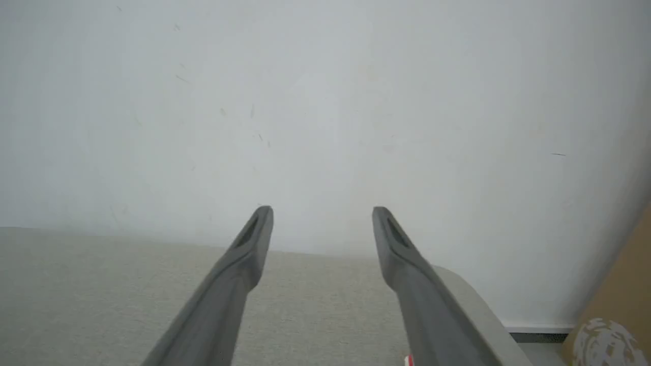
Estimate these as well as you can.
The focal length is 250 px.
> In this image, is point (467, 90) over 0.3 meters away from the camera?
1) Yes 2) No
1
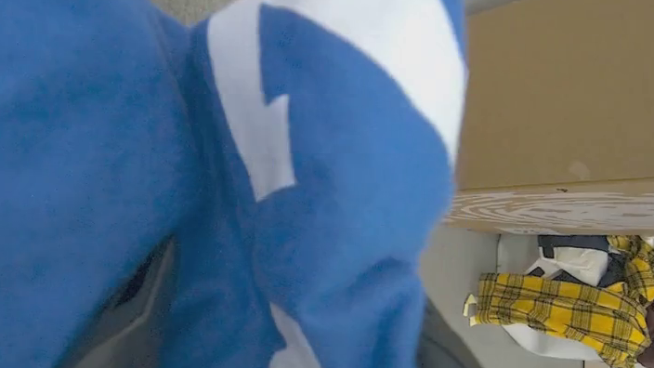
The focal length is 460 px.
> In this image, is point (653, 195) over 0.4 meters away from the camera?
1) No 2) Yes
2
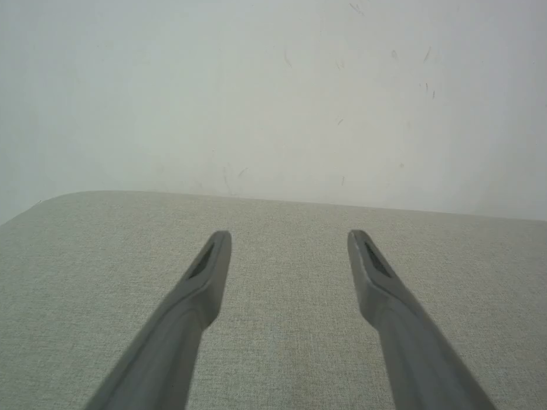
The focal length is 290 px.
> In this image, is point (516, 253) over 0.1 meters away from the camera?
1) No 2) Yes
2
